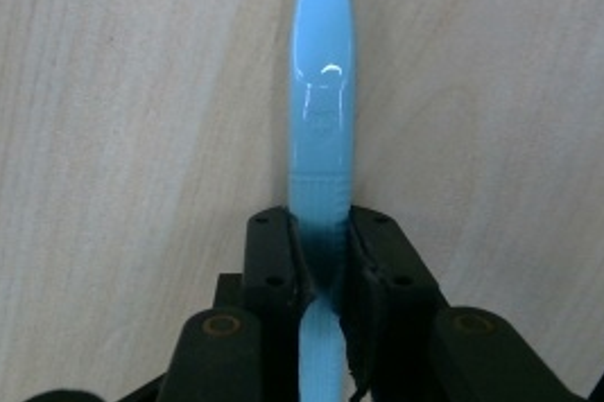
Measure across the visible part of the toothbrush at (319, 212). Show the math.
Real size ≈ 1.0 cm
Edges: (289, 212), (346, 212)
Apparent size = 346 - 289 = 57 px
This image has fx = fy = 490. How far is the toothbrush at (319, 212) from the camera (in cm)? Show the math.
Depth = focal length · real size / apparent size = 490 · 1.0 / 57 = 8.6 cm
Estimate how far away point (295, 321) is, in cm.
7.2
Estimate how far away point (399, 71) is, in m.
0.100
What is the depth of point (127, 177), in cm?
10.7
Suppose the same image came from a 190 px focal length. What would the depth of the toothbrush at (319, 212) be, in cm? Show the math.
Depth = focal length · real size / apparent size = 190 · 1.0 / 57 = 3.3 cm
